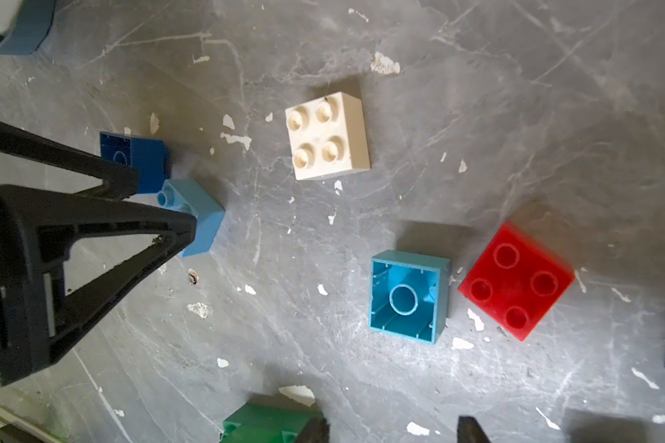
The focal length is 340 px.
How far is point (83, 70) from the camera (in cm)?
25.0
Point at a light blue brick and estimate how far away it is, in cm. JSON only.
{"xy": [181, 195], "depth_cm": 20.2}
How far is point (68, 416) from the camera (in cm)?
33.2
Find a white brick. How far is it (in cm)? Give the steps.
Position in the image: (324, 122)
Edges: (290, 142), (364, 130)
Apparent size = √((364 − 290)² + (142 − 130)²) = 75 px
Physical size ≈ 3.6 cm
Depth = focal length × physical size / apparent size = 340 × 3.6 / 75 = 16.3 cm
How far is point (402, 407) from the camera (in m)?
0.18
